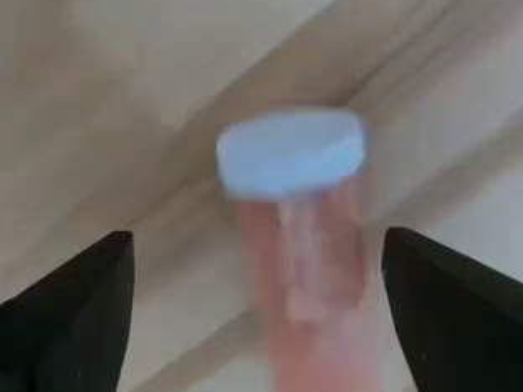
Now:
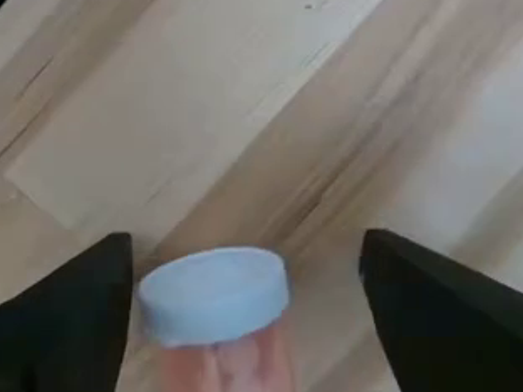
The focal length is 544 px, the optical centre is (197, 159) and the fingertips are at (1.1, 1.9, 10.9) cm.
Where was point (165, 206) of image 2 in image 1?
[230, 59]
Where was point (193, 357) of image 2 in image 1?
[268, 209]
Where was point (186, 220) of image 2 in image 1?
[248, 74]
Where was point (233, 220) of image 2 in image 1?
[301, 73]
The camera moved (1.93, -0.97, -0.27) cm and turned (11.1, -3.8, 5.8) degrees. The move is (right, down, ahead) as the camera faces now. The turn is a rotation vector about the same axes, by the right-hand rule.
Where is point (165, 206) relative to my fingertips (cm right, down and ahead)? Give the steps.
Match in image 1: (230, 59)
Lens distortion: small
With the camera's turn undone = (230, 59) rotated by (-11.1, 3.8, -5.8) degrees = (261, 160)
Disparity in x = 261 - 165 = 96 px
Pixels from centre = 261 - 197 = 64 px
Depth = (focal length * move right - pixels from centre * move ahead) / disparity = (544 * 1.93 - 64 * (-0.27)) / 96 = (1049.92 - (-17.28)) / 96 = 1067.2 / 96 = 11.1 cm
Right of the camera = (x - centre x) * depth / focal length = (165 - 197) * 11.1 / 544 = -0.7 cm
Down from the camera = (y - centre y) * depth / focal length = (206 - 159) * 11.1 / 544 = 1.0 cm
From the fingertips = (right, down, depth) - fingertips = (-0.7, 1.0, 11.1) - (1.1, 1.9, 10.9) = (-1.8, -0.9, 0.2) cm
Between the fingers? yes
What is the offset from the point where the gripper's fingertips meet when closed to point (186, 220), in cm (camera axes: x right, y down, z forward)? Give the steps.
Match in image 1: (248, 74)
Lens distortion: small
With the camera's turn undone = (248, 74) rotated by (-11.1, 3.8, -5.8) degrees = (280, 173)
Disparity in x = 280 - 186 = 94 px
Pixels from centre = 280 - 197 = 83 px
Depth = (focal length * move right - pixels from centre * move ahead) / disparity = (544 * 1.93 - 83 * (-0.27)) / 94 = (1049.92 - (-22.41)) / 94 = 1072.33 / 94 = 11.4 cm
Right of the camera = (x - centre x) * depth / focal length = (186 - 197) * 11.4 / 544 = -0.2 cm
Down from the camera = (y - centre y) * depth / focal length = (220 - 159) * 11.4 / 544 = 1.3 cm
From the fingertips = (right, down, depth) - fingertips = (-0.2, 1.3, 11.4) - (1.1, 1.9, 10.9) = (-1.3, -0.6, 0.5) cm
Between the fingers? maybe
